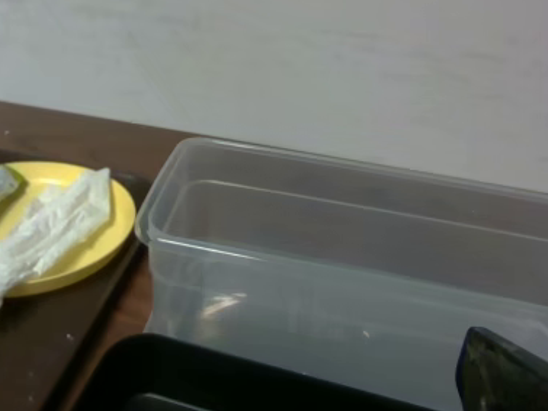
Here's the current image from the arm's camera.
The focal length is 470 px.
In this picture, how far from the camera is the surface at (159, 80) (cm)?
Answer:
59.5 centimeters
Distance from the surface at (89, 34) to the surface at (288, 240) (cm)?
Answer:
39.7 centimeters
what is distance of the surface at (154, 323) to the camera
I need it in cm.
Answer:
29.5 centimeters
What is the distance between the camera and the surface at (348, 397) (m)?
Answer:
0.258 meters
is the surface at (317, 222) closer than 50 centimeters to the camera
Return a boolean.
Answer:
true
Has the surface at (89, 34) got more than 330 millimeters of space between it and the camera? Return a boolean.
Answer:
true
